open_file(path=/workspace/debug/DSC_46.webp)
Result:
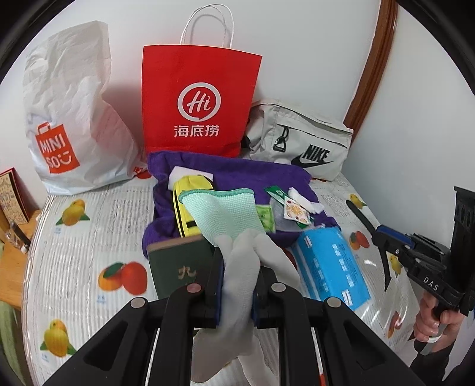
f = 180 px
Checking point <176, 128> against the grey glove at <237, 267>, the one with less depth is the grey glove at <237, 267>.
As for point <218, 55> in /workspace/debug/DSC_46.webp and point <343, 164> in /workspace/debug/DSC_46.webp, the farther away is point <343, 164> in /workspace/debug/DSC_46.webp.
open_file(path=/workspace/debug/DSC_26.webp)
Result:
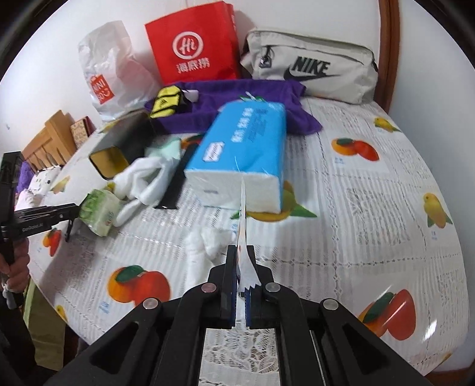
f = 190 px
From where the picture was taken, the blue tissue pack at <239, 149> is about 17.2 cm away.
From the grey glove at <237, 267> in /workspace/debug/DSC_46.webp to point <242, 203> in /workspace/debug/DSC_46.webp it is 8.0 cm.
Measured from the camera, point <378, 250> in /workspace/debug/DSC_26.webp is 14.1 cm away.
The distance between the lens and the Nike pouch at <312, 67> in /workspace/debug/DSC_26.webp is 34.1 cm.
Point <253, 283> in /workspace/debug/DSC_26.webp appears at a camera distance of 8.2 cm.
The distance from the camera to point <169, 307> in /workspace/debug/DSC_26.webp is 6.7 cm.
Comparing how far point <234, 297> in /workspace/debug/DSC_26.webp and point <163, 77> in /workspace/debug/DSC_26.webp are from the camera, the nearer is point <234, 297> in /workspace/debug/DSC_26.webp.
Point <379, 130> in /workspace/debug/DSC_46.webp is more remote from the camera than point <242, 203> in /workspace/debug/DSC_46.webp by 32.7 cm.
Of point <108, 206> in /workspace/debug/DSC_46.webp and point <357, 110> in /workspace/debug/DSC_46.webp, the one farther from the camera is point <357, 110> in /workspace/debug/DSC_46.webp.
